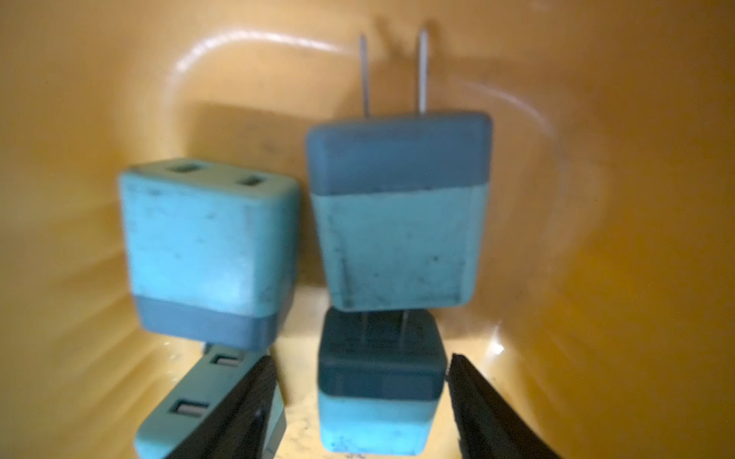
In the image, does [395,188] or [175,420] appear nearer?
[395,188]

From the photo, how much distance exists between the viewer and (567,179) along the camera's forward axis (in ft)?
0.280

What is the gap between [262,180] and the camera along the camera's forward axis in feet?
0.247

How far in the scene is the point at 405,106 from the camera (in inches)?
3.10

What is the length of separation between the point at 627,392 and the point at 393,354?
0.065 m

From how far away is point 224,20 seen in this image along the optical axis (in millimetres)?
71

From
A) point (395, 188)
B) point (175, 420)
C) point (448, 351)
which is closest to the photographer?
point (395, 188)

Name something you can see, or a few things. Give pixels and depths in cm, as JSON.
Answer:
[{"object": "teal plug", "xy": [377, 397], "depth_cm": 8.2}]

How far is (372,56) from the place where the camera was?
74 millimetres

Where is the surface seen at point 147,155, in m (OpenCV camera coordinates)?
(-0.072, -0.023, 0.086)

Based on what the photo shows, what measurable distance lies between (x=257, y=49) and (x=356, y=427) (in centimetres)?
11.5

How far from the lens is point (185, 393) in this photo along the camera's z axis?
84mm

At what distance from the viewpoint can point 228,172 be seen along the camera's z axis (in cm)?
7.5

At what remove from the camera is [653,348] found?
0.223ft

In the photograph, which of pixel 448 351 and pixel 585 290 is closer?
pixel 585 290

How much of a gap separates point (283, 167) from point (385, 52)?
0.045 meters

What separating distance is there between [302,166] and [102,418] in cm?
11.0

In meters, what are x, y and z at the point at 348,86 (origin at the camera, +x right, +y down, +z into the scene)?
(-0.004, -0.040, 0.077)
